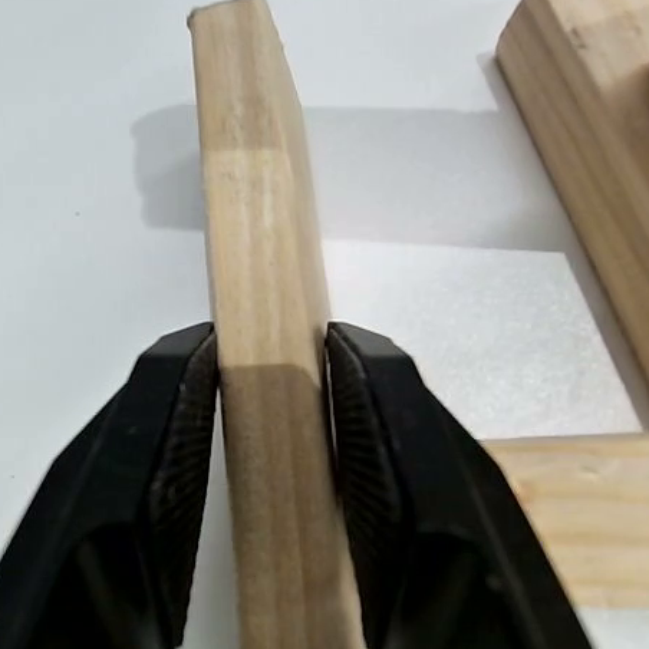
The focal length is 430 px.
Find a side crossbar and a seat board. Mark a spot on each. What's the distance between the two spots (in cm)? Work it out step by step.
Side crossbar: at (587, 513), depth ≈ 8.0 cm
Seat board: at (616, 183), depth ≈ 9.8 cm
Difference in the image plane ≈ 6.9 cm
Depth difference = 9.8 - 8.0 = 1.8 cm
Distance = √(difference in the image plane² + depth difference²) = √(6.9² + 1.8²) = 7.1 cm
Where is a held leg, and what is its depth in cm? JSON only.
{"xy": [251, 183], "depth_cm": 9.7}
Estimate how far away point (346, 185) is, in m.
0.125
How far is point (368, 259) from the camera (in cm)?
11.9
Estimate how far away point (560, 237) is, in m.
0.113
